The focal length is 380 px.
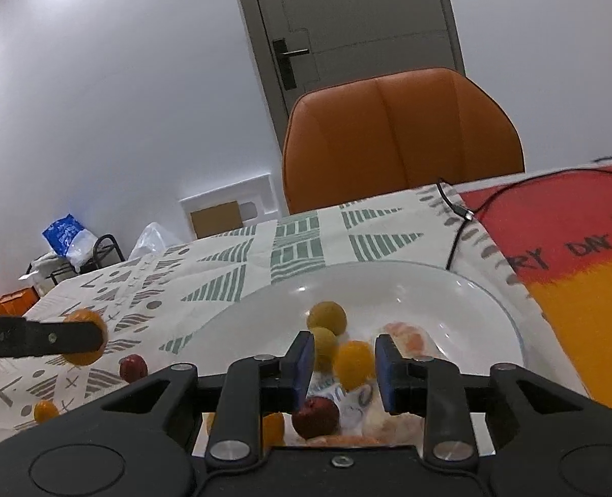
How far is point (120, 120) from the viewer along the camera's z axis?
165.4 cm

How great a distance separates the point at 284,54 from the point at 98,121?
0.992 meters

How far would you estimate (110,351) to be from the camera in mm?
330

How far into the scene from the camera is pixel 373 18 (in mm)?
1423

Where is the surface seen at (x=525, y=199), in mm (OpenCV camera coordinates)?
(261, -60, 399)

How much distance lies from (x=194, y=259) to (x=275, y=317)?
25.0 cm

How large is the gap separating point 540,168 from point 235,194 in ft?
4.284

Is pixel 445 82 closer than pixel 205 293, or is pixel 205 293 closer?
pixel 205 293

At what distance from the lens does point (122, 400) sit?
0.240 feet

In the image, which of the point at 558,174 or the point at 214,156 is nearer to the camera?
the point at 558,174

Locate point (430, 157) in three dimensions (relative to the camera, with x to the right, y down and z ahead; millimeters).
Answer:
(254, -189, 737)

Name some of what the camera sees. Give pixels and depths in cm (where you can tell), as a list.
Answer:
- plate [485, 312]: 19.7 cm
- small red fruit [134, 368]: 28.0 cm
- small yellow-orange fruit [355, 362]: 20.5 cm
- peeled citrus [406, 337]: 21.6 cm
- cloth [230, 271]: 41.9 cm
- small orange fruit [46, 411]

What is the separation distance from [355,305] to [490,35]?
1.350 meters

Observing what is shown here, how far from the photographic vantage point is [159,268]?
0.497m

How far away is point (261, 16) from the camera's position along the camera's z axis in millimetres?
1442

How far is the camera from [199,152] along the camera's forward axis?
5.624ft

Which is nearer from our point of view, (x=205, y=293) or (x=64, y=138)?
(x=205, y=293)

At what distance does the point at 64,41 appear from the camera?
1465mm
